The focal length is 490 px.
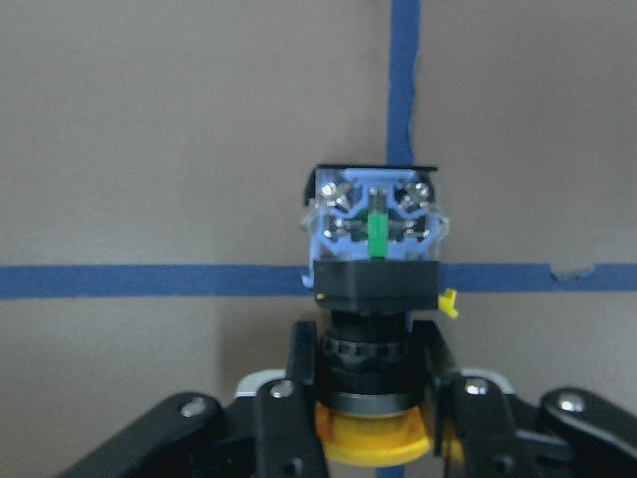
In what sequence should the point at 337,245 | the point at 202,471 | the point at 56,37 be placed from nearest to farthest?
1. the point at 202,471
2. the point at 337,245
3. the point at 56,37

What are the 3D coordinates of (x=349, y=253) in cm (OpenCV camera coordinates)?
(0.8, 0.4, 12.4)

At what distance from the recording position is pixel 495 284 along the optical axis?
16.0cm

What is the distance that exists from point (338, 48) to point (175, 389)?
0.12 metres

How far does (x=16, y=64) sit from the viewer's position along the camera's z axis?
147 mm

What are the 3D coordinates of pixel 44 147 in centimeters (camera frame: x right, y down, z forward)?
(-8.2, -2.7, 14.8)

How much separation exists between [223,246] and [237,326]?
2.5 centimetres

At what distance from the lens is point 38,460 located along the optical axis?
0.15 m

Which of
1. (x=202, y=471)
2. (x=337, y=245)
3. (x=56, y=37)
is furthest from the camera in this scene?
(x=56, y=37)

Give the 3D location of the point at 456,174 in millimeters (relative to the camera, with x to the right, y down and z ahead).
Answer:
(45, -21, 158)

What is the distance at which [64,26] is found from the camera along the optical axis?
0.15 metres

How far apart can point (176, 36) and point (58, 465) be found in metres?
0.14

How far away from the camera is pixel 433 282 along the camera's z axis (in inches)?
4.84

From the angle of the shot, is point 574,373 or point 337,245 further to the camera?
point 574,373

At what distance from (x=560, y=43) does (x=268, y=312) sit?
131 millimetres

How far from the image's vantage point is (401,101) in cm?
15.7

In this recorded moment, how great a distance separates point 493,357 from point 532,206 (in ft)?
0.17

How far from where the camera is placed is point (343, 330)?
0.429ft

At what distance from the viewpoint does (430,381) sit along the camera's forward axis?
0.405 ft

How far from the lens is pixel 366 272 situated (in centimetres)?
12.1

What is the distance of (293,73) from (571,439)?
0.12 metres

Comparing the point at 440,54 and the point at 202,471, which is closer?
the point at 202,471

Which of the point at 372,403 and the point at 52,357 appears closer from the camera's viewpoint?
the point at 372,403
